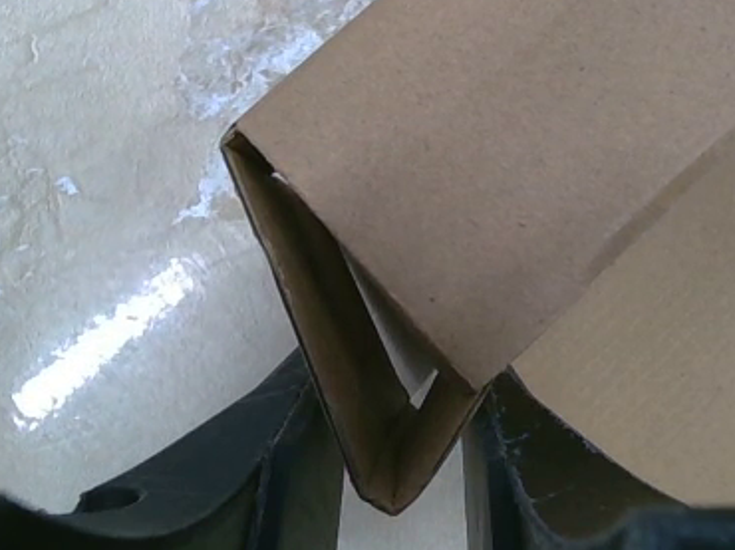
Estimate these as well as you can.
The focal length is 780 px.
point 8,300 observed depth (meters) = 0.196
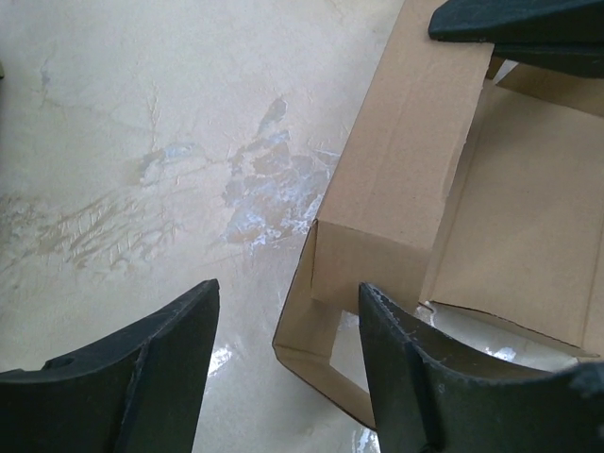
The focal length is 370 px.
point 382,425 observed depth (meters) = 0.102
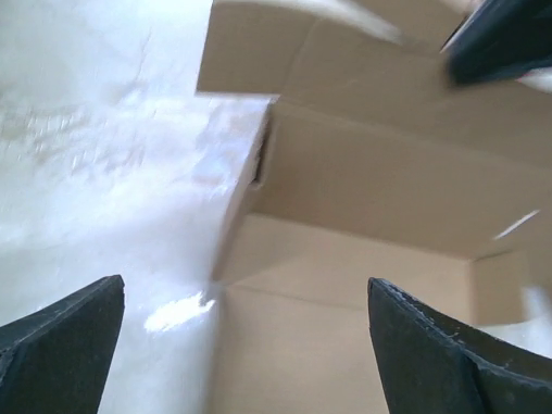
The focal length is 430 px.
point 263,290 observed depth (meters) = 0.275
